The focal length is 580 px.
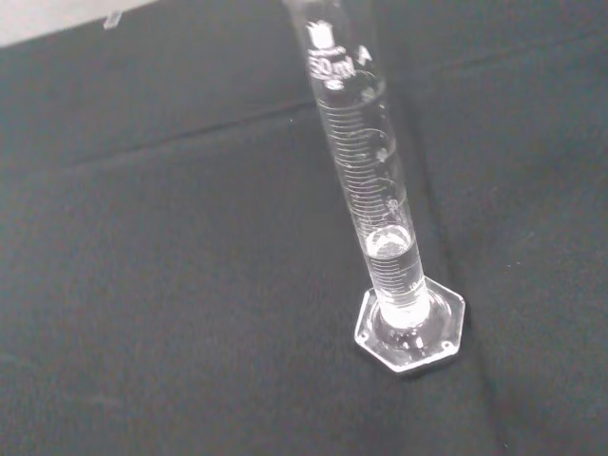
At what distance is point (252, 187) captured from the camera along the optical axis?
450 millimetres

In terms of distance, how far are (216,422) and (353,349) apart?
8.4 centimetres

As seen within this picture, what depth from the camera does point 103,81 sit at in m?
0.65

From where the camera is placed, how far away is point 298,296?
0.36 m

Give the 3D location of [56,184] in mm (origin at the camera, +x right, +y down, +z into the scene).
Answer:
(-226, -40, 529)

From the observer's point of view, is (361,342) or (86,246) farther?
(86,246)

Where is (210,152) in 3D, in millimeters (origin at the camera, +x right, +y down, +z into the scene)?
(-83, -66, 499)

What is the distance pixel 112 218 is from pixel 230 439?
235mm

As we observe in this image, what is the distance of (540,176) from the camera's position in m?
0.38

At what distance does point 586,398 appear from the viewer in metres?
0.27

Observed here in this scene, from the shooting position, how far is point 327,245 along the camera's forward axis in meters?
0.39

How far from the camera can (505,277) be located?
0.33m

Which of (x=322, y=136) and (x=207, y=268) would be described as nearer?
(x=207, y=268)

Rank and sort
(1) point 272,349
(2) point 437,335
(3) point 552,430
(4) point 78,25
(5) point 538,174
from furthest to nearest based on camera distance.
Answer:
(4) point 78,25, (5) point 538,174, (1) point 272,349, (2) point 437,335, (3) point 552,430

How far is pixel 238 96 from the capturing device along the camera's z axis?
0.55 m

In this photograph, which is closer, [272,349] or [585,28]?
[272,349]

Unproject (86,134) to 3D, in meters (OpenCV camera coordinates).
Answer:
(-0.217, -0.094, 0.578)

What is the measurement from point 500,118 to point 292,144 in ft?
0.53

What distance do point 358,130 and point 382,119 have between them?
10 millimetres

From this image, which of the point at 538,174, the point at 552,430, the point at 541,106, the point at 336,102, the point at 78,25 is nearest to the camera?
the point at 336,102

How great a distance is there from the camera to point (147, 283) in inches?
16.00

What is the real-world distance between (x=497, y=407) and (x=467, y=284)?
2.98 inches

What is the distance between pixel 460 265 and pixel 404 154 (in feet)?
0.38
